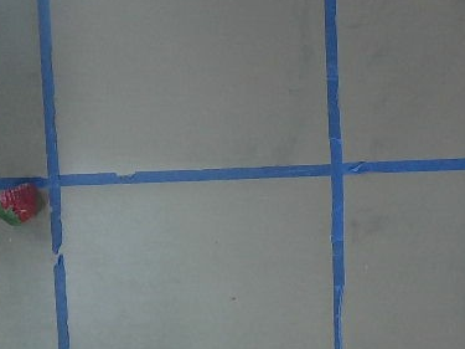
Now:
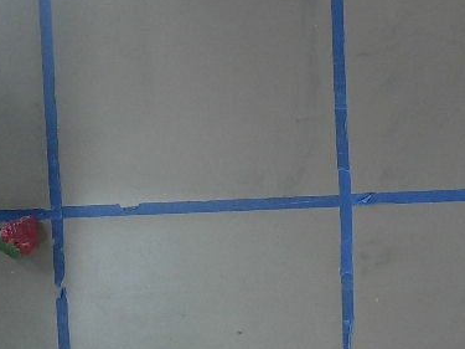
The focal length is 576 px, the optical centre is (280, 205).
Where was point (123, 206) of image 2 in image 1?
[119, 175]
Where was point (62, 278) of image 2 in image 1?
[60, 245]
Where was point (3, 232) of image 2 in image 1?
[1, 199]
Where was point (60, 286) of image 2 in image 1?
[57, 253]
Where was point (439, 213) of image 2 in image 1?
[427, 181]
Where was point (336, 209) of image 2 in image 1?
[328, 178]
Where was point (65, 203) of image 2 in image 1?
[62, 171]
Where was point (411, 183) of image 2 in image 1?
[400, 152]
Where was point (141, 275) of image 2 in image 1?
[137, 242]
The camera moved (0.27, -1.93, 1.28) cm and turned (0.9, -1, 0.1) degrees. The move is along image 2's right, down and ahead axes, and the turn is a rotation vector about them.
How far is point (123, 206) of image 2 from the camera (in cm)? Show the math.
In image 1: (119, 175)
Lens distortion: small
Without the rotation = (119, 175) rotated by (-0.9, 1, -0.1) degrees = (130, 184)
Parallax in y = 184 - 206 = -22 px
Pixels from centre = 184 - 205 = -21 px
Depth = (focal length * move down - pixels from centre * move ahead) / parallax = (576 * (-1.93) - (-21) * 1.28) / (-22) = (-1111.68 - (-26.88)) / (-22) = -1084.8 / (-22) = 49.3 cm
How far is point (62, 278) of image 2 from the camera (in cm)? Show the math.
In image 1: (60, 245)
Lens distortion: small
Without the rotation = (60, 245) rotated by (-0.9, 1, -0.1) degrees = (71, 254)
Parallax in y = 254 - 278 = -24 px
Pixels from centre = 254 - 205 = 49 px
Depth = (focal length * move down - pixels from centre * move ahead) / parallax = (576 * (-1.93) - 49 * 1.28) / (-24) = (-1111.68 - 62.72) / (-24) = -1174.4 / (-24) = 48.9 cm
